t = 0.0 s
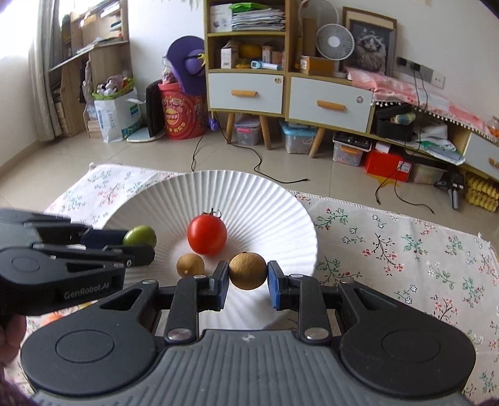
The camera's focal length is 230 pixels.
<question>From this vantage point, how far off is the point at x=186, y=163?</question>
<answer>Somewhere near 106.5 centimeters.</answer>
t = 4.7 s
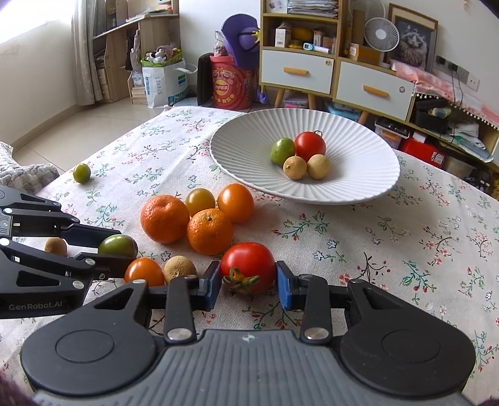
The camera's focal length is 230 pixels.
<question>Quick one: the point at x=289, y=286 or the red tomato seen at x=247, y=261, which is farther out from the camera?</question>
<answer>The red tomato seen at x=247, y=261 is the farther one.</answer>
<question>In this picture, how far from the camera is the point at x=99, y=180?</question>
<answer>26.8 centimeters from the camera.</answer>
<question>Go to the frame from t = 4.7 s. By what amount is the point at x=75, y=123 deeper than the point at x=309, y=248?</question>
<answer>Roughly 126.2 centimeters farther from the camera.</answer>
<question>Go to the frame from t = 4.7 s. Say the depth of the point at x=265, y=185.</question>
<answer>19.5 centimeters from the camera.</answer>
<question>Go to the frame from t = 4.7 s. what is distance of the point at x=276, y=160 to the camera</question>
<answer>It's 25.4 centimeters away.</answer>
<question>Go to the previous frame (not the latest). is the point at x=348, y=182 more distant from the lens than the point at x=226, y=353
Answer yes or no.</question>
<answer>yes</answer>
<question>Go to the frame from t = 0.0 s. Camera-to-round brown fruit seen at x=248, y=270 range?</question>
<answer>12.8 centimeters, roughly.</answer>
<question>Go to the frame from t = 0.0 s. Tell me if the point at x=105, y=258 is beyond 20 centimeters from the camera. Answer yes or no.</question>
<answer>no</answer>
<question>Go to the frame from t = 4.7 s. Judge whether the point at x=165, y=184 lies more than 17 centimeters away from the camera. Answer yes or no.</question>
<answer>yes</answer>
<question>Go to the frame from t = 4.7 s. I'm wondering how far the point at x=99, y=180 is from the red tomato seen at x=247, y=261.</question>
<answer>Close to 25.5 centimeters.</answer>
